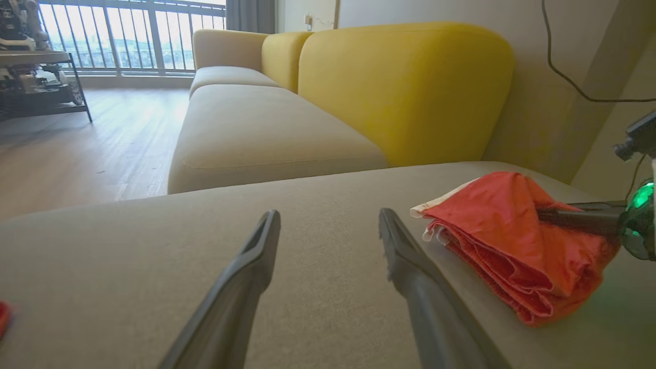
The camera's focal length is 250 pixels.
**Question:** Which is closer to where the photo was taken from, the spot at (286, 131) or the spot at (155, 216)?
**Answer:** the spot at (155, 216)

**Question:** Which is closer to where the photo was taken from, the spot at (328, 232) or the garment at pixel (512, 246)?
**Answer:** the garment at pixel (512, 246)

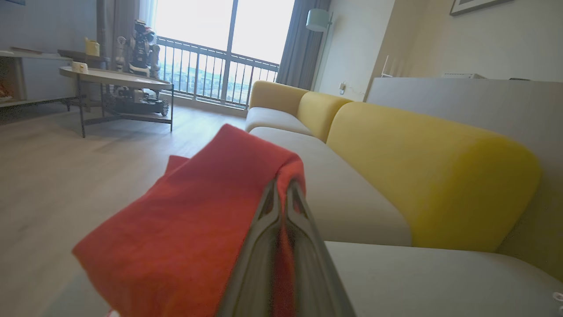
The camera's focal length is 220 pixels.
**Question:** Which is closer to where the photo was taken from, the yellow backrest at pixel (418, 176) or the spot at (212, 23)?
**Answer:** the yellow backrest at pixel (418, 176)

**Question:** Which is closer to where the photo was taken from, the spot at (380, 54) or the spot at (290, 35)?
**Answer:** the spot at (380, 54)

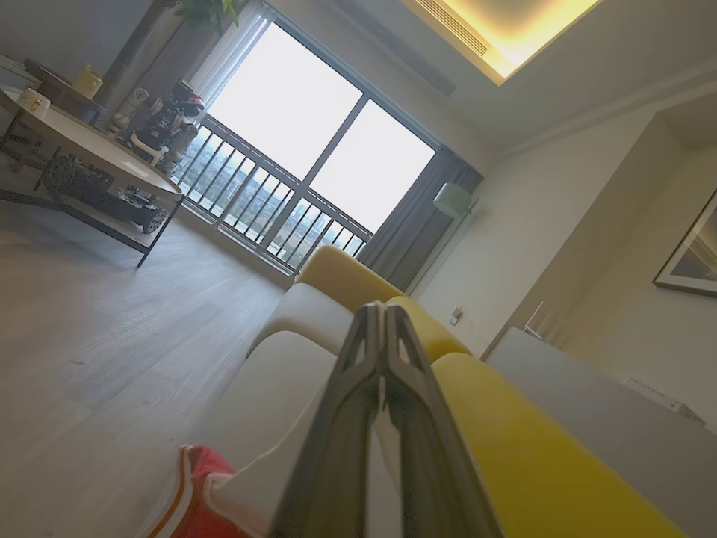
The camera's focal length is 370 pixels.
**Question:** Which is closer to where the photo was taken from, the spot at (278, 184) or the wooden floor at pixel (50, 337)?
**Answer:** the wooden floor at pixel (50, 337)

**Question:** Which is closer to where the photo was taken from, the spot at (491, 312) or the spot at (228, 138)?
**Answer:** the spot at (491, 312)

